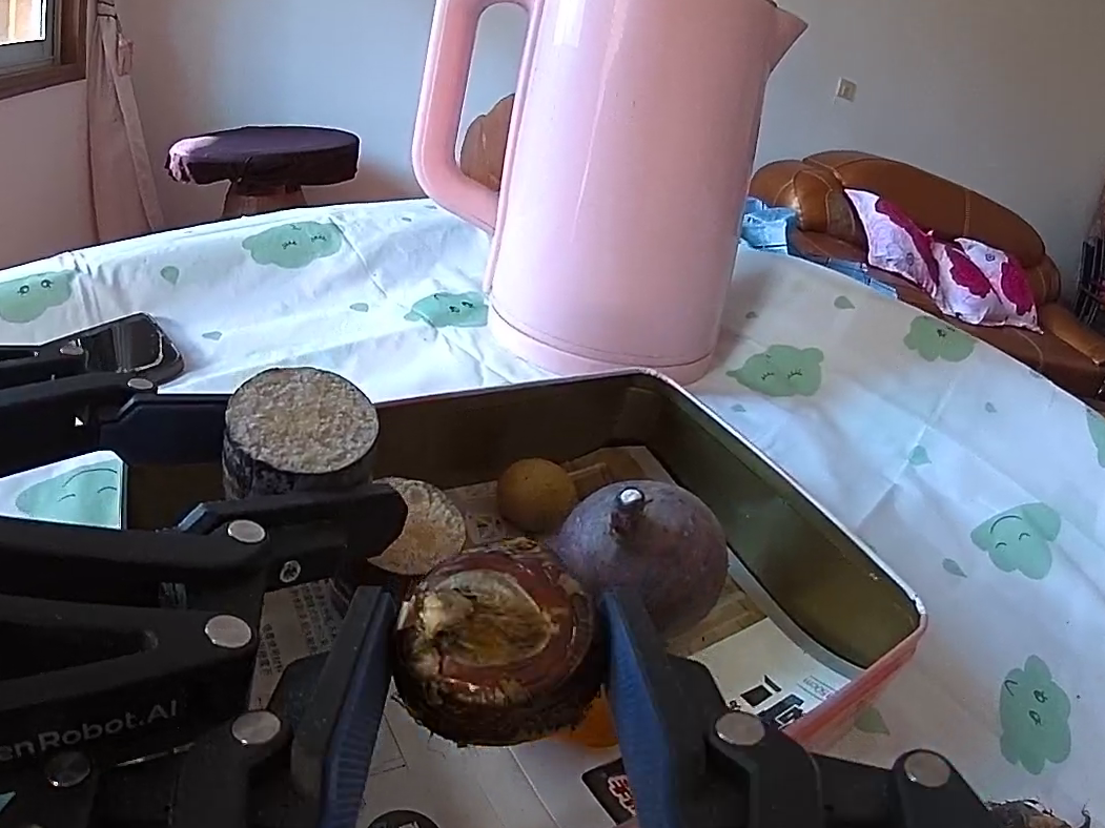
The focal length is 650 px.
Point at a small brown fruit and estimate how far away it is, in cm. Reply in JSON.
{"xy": [536, 495], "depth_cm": 22.0}
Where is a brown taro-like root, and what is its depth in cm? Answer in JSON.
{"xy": [499, 656], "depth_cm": 10.1}
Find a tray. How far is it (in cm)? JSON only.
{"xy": [799, 545], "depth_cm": 19.7}
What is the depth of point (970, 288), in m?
1.97
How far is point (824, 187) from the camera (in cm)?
212.0
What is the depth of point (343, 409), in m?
0.15
